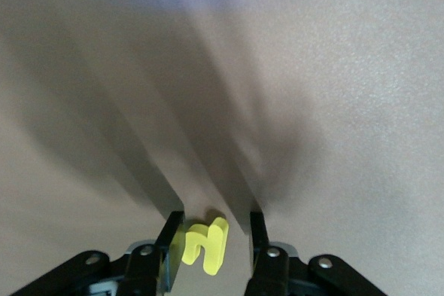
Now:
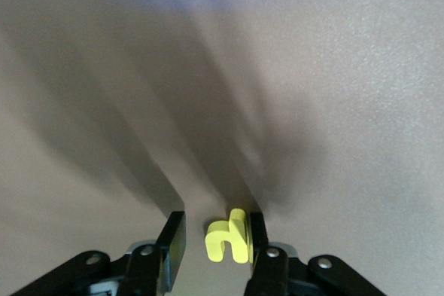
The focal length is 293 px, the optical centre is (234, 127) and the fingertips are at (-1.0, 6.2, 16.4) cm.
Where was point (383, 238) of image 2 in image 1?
[359, 239]
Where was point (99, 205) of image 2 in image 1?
[95, 205]
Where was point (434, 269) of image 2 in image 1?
[407, 269]
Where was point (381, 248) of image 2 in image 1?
[357, 249]
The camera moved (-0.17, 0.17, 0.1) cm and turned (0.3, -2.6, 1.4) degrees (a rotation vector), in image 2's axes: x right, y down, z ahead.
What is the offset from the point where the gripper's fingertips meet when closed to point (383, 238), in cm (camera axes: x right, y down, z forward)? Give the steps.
Match in image 1: (359, 239)
Lens distortion: small
With the camera's turn undone = (359, 239) rotated by (-0.3, 2.6, -1.4) degrees = (378, 240)
Parallax in x = 378 - 383 = -5 px, too small to triangulate
Estimated depth ~ 14.9 cm
Right of the camera = (x - centre x) * depth / focal length = (383 - 234) * 14.9 / 293 = 7.6 cm
Down from the camera = (y - centre y) * depth / focal length = (238 - 127) * 14.9 / 293 = 5.6 cm
From the fingertips = (right, down, depth) - fingertips = (7.6, 5.6, 14.9) - (-1.0, 6.2, 16.4) = (8.6, -0.6, -1.5) cm
Would closing now pinch that exact spot? no
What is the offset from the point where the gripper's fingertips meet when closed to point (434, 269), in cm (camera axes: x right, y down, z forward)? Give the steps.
Match in image 1: (407, 269)
Lens distortion: small
With the camera's turn undone = (407, 269) rotated by (-0.3, 2.6, -1.4) degrees = (430, 270)
Parallax in x = 430 - 434 = -4 px, too small to triangulate
Estimated depth ~ 15.4 cm
Right of the camera ~ 10.7 cm
Down from the camera ~ 7.5 cm
From the fingertips = (right, down, depth) - fingertips = (10.7, 7.5, 15.4) - (-1.0, 6.2, 16.4) = (11.7, 1.3, -1.0) cm
Would closing now pinch that exact spot? no
